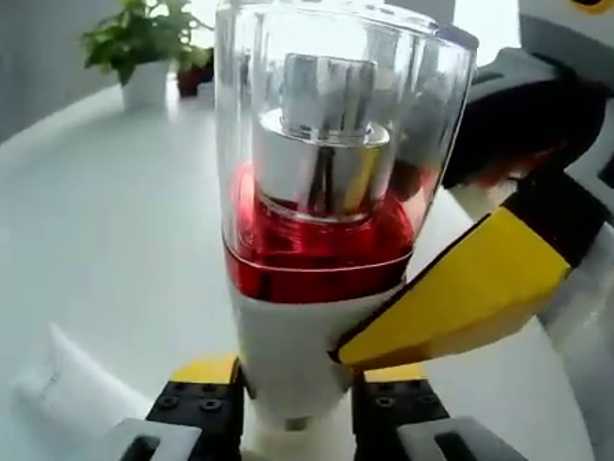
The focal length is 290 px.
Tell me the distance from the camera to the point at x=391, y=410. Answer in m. 0.07 m
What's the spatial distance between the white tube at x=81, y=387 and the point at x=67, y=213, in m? 0.23 m
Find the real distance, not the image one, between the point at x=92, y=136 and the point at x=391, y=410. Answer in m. 0.67 m
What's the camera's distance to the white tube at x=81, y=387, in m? 0.12 m
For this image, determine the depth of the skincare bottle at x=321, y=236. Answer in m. 0.06 m
